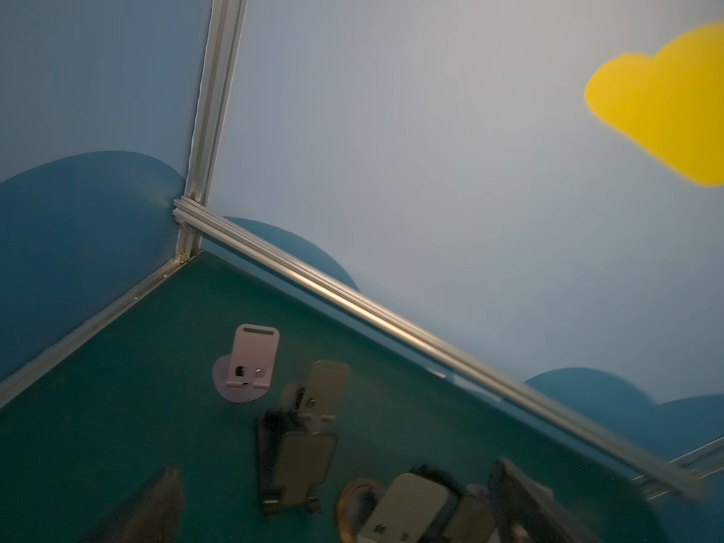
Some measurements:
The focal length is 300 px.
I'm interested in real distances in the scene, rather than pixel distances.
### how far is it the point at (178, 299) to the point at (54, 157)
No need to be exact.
They're about 0.24 m apart.

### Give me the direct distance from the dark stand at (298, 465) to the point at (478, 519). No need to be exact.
About 0.24 m.

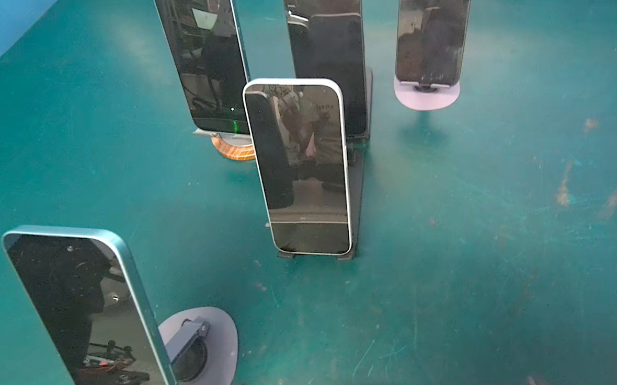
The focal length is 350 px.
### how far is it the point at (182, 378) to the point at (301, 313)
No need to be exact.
They're about 0.11 m apart.

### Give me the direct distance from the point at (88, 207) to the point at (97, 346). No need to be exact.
About 0.24 m.

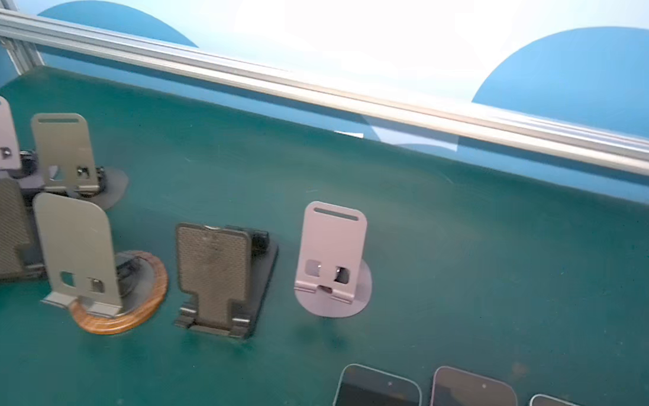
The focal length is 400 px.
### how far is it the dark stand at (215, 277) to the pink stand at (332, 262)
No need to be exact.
They're about 0.11 m apart.

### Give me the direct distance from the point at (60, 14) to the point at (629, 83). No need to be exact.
About 0.83 m.

